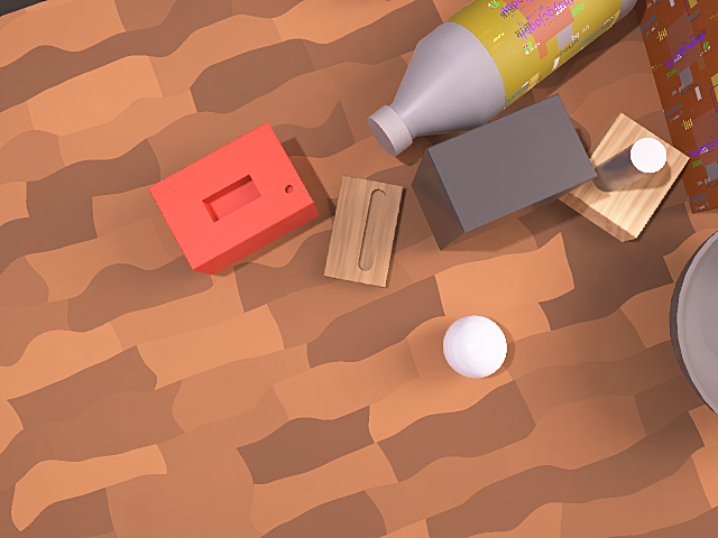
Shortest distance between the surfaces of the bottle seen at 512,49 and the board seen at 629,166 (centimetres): 4.9 centimeters
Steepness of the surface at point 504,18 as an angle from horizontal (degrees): 7 deg
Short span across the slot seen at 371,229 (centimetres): 1.0 centimeters
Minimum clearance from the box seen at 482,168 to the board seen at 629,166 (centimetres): 1.1 centimeters
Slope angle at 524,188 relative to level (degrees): 0 deg
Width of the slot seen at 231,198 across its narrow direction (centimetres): 1.6 centimeters
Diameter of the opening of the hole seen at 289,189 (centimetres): 0.5 centimeters
